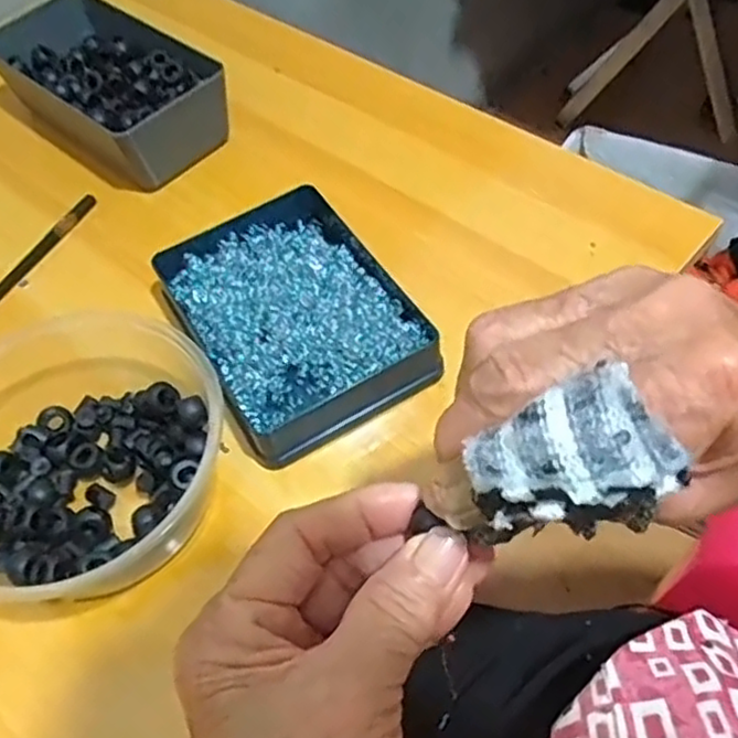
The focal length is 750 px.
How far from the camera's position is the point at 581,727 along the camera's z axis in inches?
10.96

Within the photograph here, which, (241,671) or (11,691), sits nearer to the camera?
(241,671)

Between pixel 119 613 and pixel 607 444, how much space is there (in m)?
0.253

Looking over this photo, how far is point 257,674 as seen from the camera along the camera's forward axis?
0.641 ft

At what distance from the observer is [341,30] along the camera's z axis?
36.46 inches

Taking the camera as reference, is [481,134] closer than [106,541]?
No

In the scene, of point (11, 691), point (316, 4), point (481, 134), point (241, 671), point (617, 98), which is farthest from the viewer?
point (617, 98)

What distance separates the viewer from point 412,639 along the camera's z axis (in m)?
0.202

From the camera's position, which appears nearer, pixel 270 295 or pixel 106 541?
pixel 106 541

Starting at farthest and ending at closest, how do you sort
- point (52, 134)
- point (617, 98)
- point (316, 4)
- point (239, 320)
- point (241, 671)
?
point (617, 98)
point (316, 4)
point (52, 134)
point (239, 320)
point (241, 671)

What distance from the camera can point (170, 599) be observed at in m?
0.345

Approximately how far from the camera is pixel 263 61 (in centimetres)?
59.0

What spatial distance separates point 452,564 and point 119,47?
1.579ft

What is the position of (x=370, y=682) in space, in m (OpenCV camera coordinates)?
(0.000, 0.079, 0.186)

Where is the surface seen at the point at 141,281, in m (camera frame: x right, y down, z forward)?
(-0.140, -0.053, 0.468)

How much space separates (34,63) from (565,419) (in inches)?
21.37

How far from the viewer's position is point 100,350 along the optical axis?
1.434 ft

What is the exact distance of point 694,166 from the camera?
80.2cm

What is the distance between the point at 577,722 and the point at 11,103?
0.586 metres

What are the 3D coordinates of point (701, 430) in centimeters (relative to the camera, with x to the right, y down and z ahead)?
(8.1, 1.5, 17.9)

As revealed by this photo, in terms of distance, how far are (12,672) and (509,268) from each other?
1.074ft

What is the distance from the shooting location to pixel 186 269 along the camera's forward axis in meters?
0.433

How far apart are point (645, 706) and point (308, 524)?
162 millimetres
